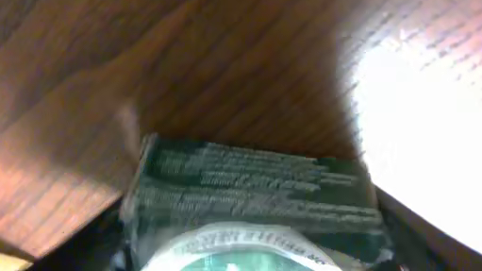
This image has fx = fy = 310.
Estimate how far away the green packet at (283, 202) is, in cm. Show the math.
Real size ~ 5.9 cm
Endpoints: (123, 202), (375, 202)
Size in the image = 375 - 123 = 252 px
Distance = focal length * real size / size in the image = 310 * 5.9 / 252 = 7.3 cm
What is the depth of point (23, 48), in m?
0.075
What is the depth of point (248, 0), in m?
0.067
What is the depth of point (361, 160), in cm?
8.9
